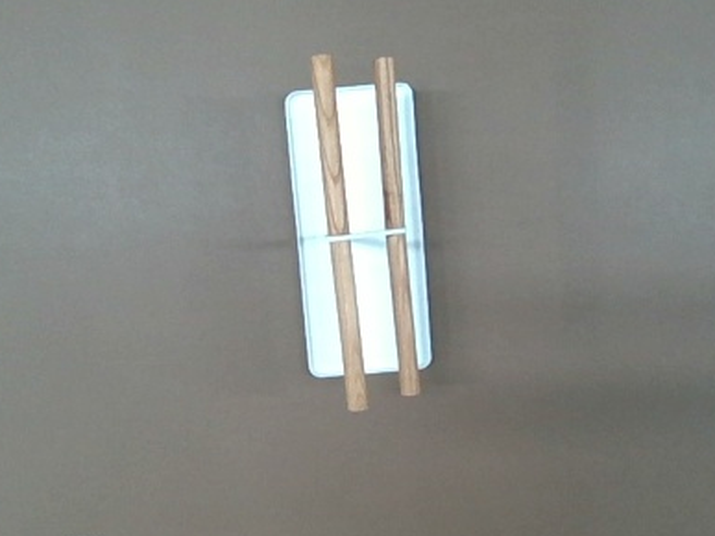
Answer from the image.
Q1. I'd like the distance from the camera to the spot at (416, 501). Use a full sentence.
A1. Measured from the camera, the spot at (416, 501) is 62.7 cm away.

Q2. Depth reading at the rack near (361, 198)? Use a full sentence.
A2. The distance between the camera and the rack near (361, 198) comes out to 60.3 cm.

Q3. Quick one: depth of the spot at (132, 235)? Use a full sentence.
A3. The depth of the spot at (132, 235) is 61.2 cm.

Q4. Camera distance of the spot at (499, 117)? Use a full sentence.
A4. Along the camera's viewing axis, the spot at (499, 117) is 61.0 cm out.

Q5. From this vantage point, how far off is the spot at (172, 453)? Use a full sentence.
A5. The z-distance from the camera to the spot at (172, 453) is 62.2 cm.

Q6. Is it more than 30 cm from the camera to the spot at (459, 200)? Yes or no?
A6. Yes.

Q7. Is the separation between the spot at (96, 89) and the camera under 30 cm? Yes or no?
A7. No.

